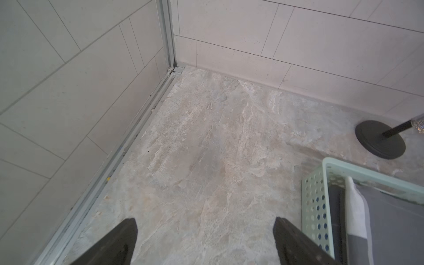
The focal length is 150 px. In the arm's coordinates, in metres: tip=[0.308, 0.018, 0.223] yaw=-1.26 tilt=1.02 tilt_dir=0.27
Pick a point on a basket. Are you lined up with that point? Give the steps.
Basket: at (314, 201)
Where the gripper would land if lowered vertically: (200, 228)
Gap right in the picture ~ 0.209 m
Gap up in the picture ~ 0.038 m
Picture right, in the arm's axes = (cos(yaw), sin(yaw)) = (cos(-1.26), sin(-1.26)) = (0.306, -0.952)
Picture up, in the arm's axes = (-sin(yaw), cos(yaw)) = (0.952, 0.306)
Move = gap right * picture right + gap up * picture up = 0.209 * (0.306, -0.952) + 0.038 * (0.952, 0.306) = (0.100, -0.187) m
New position = tip + move = (0.308, 0.018) + (0.100, -0.187) = (0.408, -0.169) m
Distance to move = sqrt(0.100**2 + (-0.187)**2) = 0.212 m
Lined up (within 0.02 m)? 0.212 >= 0.02, so no
